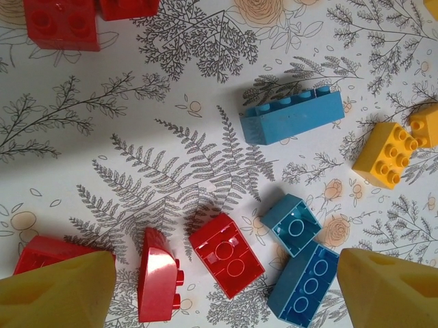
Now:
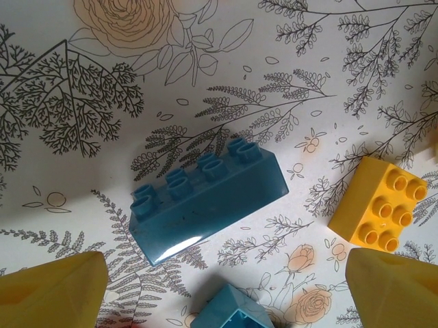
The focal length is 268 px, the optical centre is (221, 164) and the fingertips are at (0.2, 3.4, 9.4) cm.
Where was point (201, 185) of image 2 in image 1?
[298, 101]
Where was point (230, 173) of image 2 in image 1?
[313, 98]
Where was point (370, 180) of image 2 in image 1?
[383, 134]
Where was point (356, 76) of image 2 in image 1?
[375, 69]
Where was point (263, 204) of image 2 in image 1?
[330, 120]
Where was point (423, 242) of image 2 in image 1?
[411, 198]
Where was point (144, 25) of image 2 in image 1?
[266, 12]
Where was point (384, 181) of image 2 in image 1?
[392, 133]
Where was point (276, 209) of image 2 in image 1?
[322, 147]
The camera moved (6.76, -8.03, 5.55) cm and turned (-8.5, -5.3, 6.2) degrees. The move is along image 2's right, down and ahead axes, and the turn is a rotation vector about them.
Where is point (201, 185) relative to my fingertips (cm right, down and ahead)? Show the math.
Match in image 1: (298, 101)
Lens distortion: small
Without the rotation = (298, 101) rotated by (8.5, 5.3, -6.2) degrees = (320, 44)
Shift in y = 44 - 185 = -141 px
Pixels from centre = 44 - 164 = -120 px
Depth = (focal length * move down - pixels from centre * move ahead) / shift = (268 * (-8.03) - (-120) * 5.55) / (-141) = (-2152.04 - (-666)) / (-141) = -1486.04 / (-141) = 10.5 cm
Right of the camera = (x - centre x) * depth / focal length = (201 - 221) * 10.5 / 268 = -0.8 cm
Down from the camera = (y - centre y) * depth / focal length = (185 - 164) * 10.5 / 268 = 0.8 cm
Offset = (right, down, depth) - fingertips = (-0.8, 0.8, 10.5) - (0.2, 3.4, 9.4) = (-1.0, -2.6, 1.1) cm
If I closed now, would that point be between the fingertips? no
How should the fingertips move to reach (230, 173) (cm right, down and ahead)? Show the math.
Match in image 1: (313, 98)
Lens distortion: small
Without the rotation = (313, 98) rotated by (8.5, 5.3, -6.2) degrees = (337, 38)
Shift in y = 38 - 173 = -135 px
Pixels from centre = 38 - 164 = -126 px
Depth = (focal length * move down - pixels from centre * move ahead) / shift = (268 * (-8.03) - (-126) * 5.55) / (-135) = (-2152.04 - (-699.3)) / (-135) = -1452.74 / (-135) = 10.8 cm
Right of the camera = (x - centre x) * depth / focal length = (230 - 221) * 10.8 / 268 = 0.4 cm
Down from the camera = (y - centre y) * depth / focal length = (173 - 164) * 10.8 / 268 = 0.4 cm
Offset = (right, down, depth) - fingertips = (0.4, 0.4, 10.8) - (0.2, 3.4, 9.4) = (0.2, -3.0, 1.4) cm
If I closed now, would that point be between the fingertips? no
